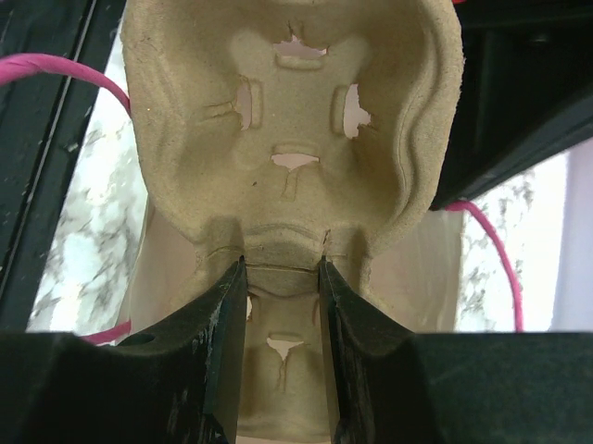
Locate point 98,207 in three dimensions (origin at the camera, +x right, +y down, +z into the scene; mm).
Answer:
(-219, -18, 395)

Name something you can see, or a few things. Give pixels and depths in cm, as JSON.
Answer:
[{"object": "brown pulp cup carrier", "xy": [287, 111], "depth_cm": 14.3}]

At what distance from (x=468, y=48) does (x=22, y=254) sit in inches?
16.92

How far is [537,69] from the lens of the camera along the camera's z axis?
126mm

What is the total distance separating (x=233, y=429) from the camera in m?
0.11

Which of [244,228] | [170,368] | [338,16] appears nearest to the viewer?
[170,368]

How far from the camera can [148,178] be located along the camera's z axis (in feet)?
0.42

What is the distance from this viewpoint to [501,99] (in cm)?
13.8

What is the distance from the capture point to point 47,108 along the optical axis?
388 millimetres

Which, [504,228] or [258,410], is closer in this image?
[258,410]

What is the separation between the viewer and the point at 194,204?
13.9cm

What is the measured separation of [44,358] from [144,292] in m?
0.41

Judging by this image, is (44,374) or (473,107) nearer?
(44,374)

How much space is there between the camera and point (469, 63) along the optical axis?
146mm

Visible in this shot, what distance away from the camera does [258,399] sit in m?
0.18

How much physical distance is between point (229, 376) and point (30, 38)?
459 mm

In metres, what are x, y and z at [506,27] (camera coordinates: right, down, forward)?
(0.072, -0.069, 0.126)

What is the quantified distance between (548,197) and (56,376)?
71.1cm
